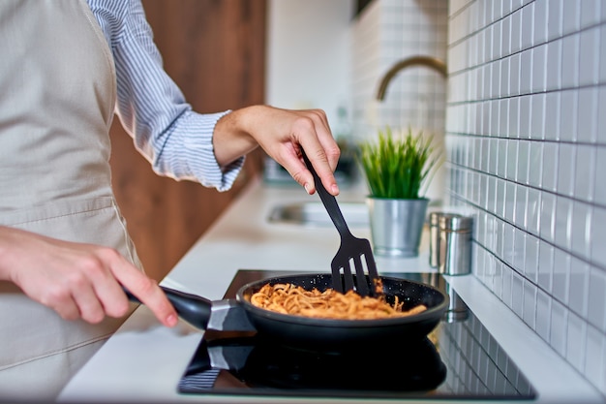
Any idea how wide the metal planter pot is?
About 0.09 meters.

Find the distance between the frying pan at (313, 326) and the camera.
Somewhere near 1.12 meters.

Estimate how far the frying pan at (313, 326) lies from the metal shaker at (455, 244) in the physical scene.
~0.50 meters

For the log: distance between the black glass cooktop at (361, 368) and the metal planter pot at (396, 226)?
Roughly 0.65 meters in a straight line.

How long is the metal shaker at (455, 244) at its longest point?
Best guess, 0.09 meters.

Which sits closer to the camera, the metal shaker at (455, 244) or the black spatula, in this frame?
The black spatula is closest.

